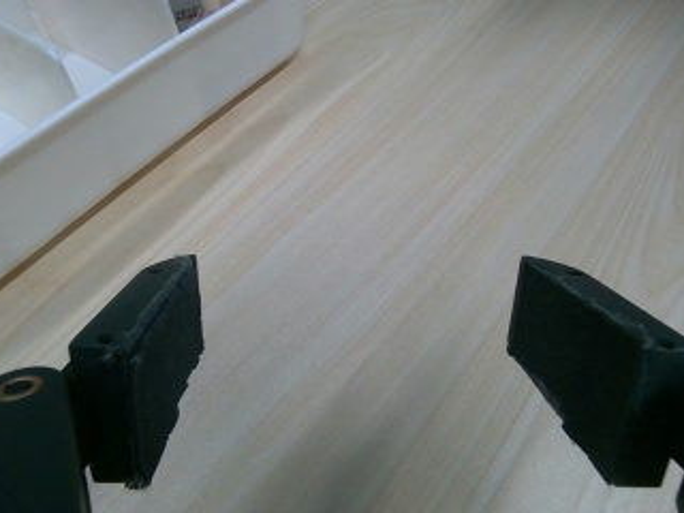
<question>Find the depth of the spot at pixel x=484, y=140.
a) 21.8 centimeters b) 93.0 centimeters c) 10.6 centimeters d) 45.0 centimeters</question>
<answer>a</answer>
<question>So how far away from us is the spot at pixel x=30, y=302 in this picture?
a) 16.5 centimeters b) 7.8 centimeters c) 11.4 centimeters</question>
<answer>a</answer>
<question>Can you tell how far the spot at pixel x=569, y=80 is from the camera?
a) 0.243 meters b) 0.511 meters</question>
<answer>a</answer>
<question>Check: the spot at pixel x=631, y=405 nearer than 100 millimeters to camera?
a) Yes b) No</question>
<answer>a</answer>
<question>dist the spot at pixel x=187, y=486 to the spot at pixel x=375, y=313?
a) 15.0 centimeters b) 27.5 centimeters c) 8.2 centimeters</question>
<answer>c</answer>
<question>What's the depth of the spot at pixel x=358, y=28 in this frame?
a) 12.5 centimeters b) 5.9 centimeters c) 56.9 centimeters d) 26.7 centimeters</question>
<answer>d</answer>
